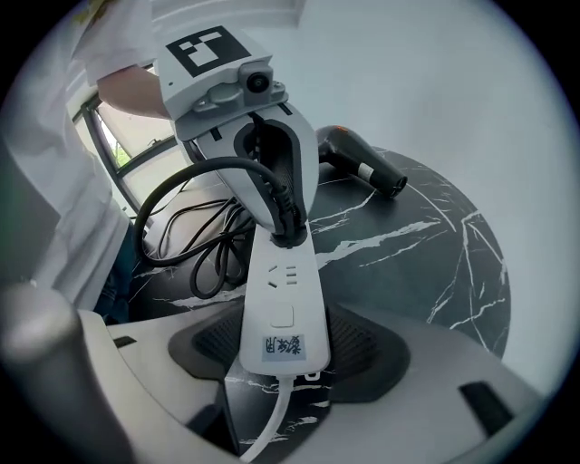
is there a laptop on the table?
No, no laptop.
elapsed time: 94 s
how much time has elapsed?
94 s
So how far is the white power strip at (283, 309) from the point at (259, 236)? (Unit: cm) Answer in JSON.
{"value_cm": 5.6}
how far between the spot at (288, 227) and the point at (302, 188)
(Unit: cm) Answer in JSON.
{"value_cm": 3.2}
What distance is the point at (373, 168) from the camera at? (Unit: cm) Answer in JSON.
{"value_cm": 18.6}
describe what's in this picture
A fisheye view of a gripper holding a power strip over a round black marble-patterned table, with another gripper device at its far end, a black cord and a hair dryer nearby, and a person in a white top on the left.
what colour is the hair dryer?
The hair dryer is black.
